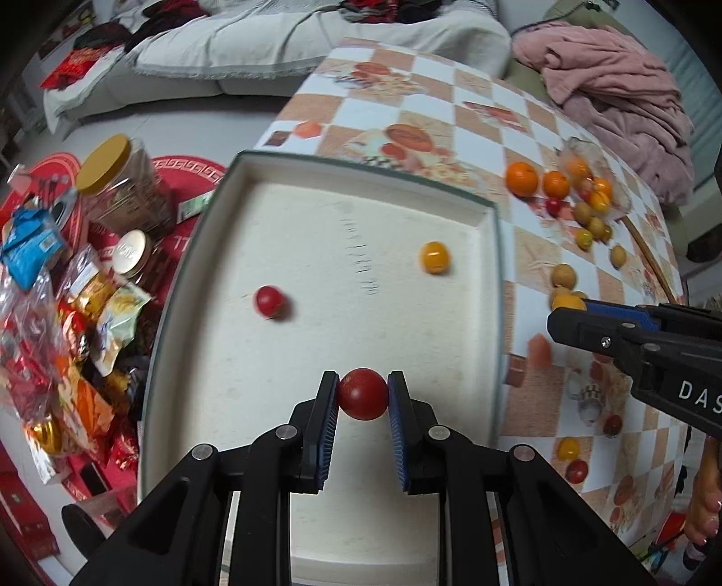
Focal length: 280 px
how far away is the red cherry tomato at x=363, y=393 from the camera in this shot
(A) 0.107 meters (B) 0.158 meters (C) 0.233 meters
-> (A) 0.107 meters
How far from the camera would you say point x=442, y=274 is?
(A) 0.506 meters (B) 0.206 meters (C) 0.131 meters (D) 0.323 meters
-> (B) 0.206 meters
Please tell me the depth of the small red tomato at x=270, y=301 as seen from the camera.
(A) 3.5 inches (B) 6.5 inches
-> (B) 6.5 inches
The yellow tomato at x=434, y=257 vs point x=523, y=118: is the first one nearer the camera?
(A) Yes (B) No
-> (A) Yes
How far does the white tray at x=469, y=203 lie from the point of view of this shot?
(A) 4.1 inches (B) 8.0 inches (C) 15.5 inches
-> (B) 8.0 inches
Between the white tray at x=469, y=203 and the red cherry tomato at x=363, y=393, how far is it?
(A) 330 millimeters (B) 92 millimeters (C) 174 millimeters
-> (C) 174 millimeters
